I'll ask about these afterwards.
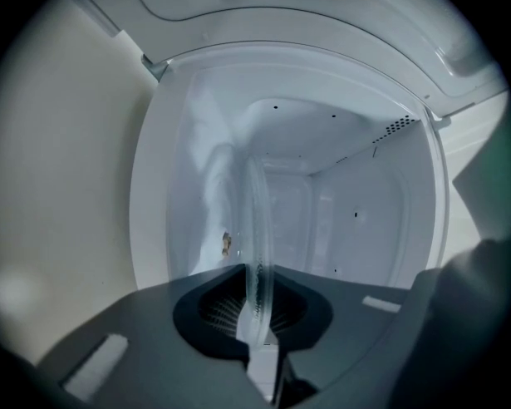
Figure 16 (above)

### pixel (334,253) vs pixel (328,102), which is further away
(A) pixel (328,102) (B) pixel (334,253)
B

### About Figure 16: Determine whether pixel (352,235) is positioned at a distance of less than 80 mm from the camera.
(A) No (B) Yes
A

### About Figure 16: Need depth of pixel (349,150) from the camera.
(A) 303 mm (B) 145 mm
B

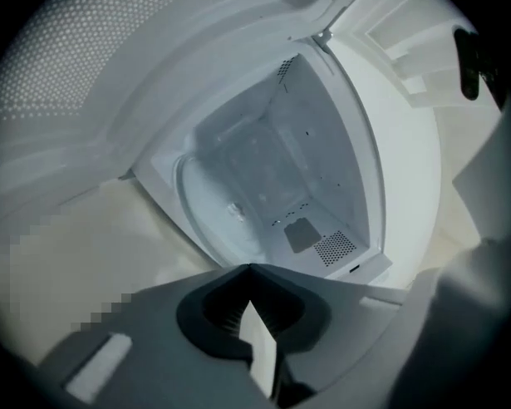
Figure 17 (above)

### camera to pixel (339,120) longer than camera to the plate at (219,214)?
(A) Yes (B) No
B

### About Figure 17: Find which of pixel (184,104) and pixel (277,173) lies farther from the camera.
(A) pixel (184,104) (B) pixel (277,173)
B

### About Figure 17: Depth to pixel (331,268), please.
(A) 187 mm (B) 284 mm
A

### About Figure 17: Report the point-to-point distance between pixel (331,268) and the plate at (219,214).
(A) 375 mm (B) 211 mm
B

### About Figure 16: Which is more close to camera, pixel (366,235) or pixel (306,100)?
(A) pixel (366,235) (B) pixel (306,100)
B

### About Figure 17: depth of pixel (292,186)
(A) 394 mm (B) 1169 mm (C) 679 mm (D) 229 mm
A

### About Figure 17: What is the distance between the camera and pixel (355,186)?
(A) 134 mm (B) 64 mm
A

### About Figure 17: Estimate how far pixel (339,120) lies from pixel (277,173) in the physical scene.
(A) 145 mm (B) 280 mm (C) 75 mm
B

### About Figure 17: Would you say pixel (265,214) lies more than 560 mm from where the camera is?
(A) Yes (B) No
B

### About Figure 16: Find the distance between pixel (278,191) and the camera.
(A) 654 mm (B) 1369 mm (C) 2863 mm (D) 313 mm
D

